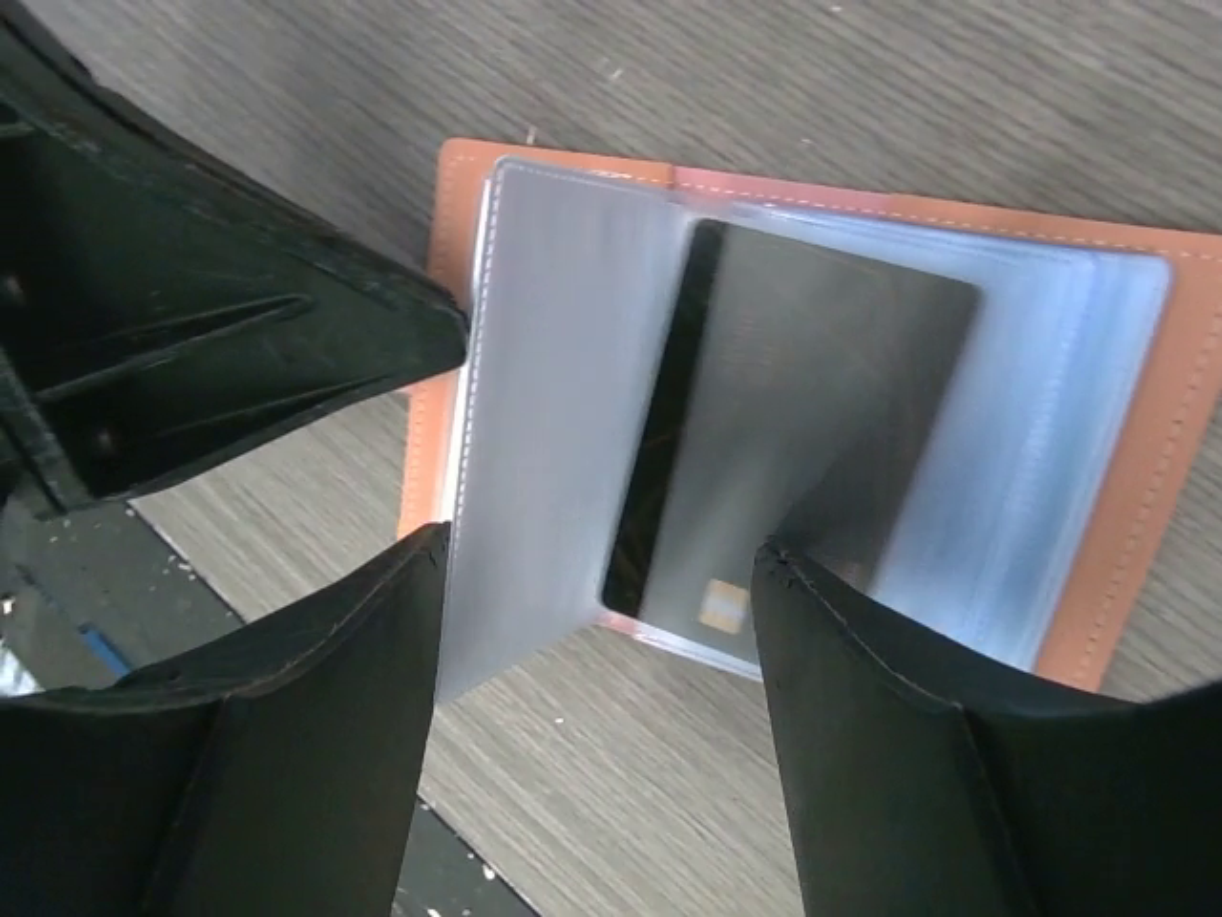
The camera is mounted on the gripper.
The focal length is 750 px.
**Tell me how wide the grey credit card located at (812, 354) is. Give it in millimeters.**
Somewhere near 55 mm.

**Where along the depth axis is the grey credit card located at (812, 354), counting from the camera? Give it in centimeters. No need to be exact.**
Around 15 cm.

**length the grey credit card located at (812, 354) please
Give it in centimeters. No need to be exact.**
Around 9 cm long.

